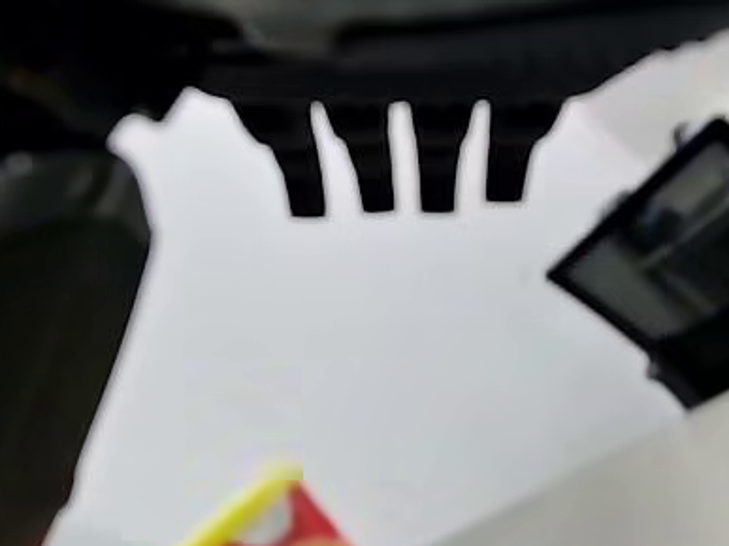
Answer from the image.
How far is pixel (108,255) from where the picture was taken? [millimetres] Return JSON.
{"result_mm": 66}
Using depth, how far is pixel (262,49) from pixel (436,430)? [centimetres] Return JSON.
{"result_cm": 83.6}
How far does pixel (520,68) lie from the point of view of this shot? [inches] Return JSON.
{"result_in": 2.5}
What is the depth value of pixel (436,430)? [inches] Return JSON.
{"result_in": 33.5}
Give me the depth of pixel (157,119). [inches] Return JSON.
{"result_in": 3.0}
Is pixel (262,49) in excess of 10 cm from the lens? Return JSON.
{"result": false}
